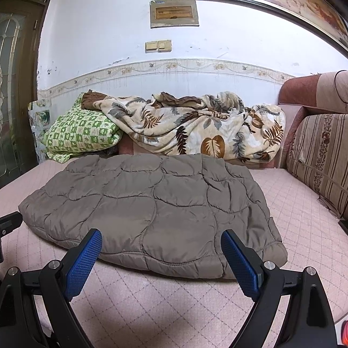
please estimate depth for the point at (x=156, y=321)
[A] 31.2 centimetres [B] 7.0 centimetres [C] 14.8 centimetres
C
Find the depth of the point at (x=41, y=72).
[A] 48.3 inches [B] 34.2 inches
B
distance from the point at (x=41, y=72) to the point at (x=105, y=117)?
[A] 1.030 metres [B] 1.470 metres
A
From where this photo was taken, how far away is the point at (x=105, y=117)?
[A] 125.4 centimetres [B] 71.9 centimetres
B
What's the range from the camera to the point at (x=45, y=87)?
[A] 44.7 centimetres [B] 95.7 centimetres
B
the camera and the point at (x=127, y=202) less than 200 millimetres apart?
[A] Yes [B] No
B
